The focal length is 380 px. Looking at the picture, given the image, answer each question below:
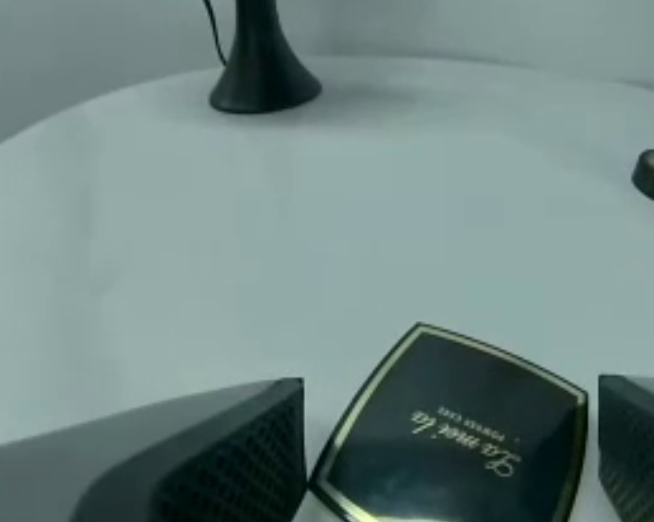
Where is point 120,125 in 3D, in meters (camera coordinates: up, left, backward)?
(0.111, 0.187, -0.330)

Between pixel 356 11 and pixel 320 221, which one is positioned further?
pixel 356 11

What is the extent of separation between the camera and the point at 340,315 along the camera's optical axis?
16.7 centimetres

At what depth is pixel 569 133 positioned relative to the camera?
258mm

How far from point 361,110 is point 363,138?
0.169 ft

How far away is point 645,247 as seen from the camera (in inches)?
6.45

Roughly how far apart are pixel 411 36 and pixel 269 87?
204mm

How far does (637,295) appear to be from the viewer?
145 millimetres

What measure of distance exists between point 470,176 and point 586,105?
0.201 meters

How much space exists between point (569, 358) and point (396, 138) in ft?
0.651

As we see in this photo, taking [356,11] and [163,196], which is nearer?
[163,196]

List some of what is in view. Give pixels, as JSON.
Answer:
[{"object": "white table", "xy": [6, 307]}, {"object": "black square compact", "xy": [455, 459]}]

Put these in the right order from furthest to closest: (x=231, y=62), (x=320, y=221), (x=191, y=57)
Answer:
(x=191, y=57)
(x=231, y=62)
(x=320, y=221)

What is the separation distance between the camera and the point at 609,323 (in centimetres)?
13.9

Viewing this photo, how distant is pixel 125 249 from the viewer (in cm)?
21.2

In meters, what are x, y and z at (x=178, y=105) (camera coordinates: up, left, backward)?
(0.139, 0.144, -0.351)

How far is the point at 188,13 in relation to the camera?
47.0cm

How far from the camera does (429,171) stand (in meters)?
0.237
